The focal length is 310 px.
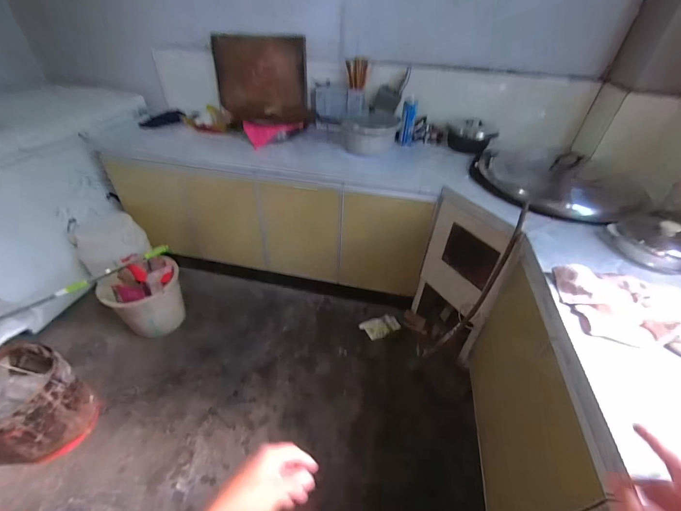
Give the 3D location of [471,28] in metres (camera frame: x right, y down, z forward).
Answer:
(0.737, -1.278, 1.757)

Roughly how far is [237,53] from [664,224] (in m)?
1.75

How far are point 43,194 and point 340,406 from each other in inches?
61.45

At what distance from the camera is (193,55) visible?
1.56 m

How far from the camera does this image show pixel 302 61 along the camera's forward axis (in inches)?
58.32

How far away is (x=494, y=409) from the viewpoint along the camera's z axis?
1.04m

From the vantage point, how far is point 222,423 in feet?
4.13

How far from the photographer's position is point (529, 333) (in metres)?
0.97

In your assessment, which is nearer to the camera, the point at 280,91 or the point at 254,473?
the point at 254,473

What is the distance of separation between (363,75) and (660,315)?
1420 mm

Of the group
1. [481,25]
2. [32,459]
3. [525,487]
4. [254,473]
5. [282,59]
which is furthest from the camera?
[481,25]

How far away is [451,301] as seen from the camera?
1409 mm

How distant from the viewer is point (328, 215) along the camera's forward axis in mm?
2092

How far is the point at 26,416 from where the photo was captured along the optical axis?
97.0cm

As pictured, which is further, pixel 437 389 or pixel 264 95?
pixel 264 95

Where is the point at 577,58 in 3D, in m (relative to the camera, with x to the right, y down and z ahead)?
(1.159, -0.960, 1.520)

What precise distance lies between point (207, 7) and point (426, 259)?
1.56 metres

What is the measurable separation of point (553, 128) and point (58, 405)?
96.65 inches

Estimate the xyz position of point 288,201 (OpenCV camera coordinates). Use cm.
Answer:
(-33.3, -34.3, 197.5)

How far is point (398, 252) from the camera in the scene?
4.958ft

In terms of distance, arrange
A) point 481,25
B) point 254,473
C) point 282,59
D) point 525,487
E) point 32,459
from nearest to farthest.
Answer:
point 254,473
point 525,487
point 32,459
point 282,59
point 481,25

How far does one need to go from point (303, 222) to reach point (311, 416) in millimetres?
1165

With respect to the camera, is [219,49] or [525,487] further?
[219,49]
